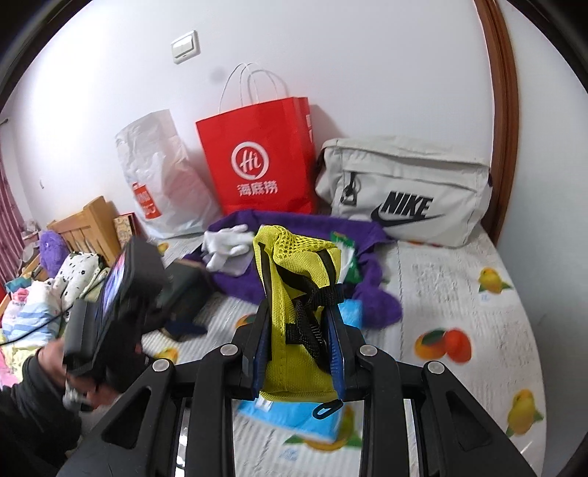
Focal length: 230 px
the camera and the surface at [280, 292] less than 20 cm apart? Reply YES or NO.
YES
Tell me which of the surface at [270, 79] and the surface at [127, 328] is more distant from the lens.
the surface at [270, 79]
How far does the camera sit from the surface at [252, 117]?
approximately 38.3 cm
